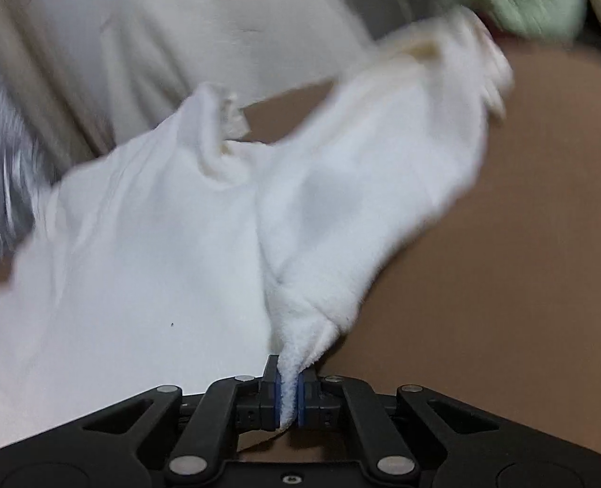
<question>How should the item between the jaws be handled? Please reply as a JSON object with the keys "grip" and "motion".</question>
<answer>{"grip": "firm enough to prevent slipping", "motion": "lift slowly and avoid snagging or dragging it"}</answer>
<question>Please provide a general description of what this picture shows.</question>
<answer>A black gripper holds a fold of soft white fabric over a brown surface, with other blurred items in the background.</answer>
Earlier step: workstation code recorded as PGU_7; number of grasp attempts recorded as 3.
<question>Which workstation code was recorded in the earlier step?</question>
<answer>The recorded workstation code was PGU_7.</answer>
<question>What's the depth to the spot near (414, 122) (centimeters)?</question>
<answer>The depth is 19.8 centimetres.</answer>
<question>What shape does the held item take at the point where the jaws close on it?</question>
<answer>It is pinched into a narrow, upright fold.</answer>
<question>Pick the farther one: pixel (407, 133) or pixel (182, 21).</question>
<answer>Pixel (182, 21), I'd say.</answer>
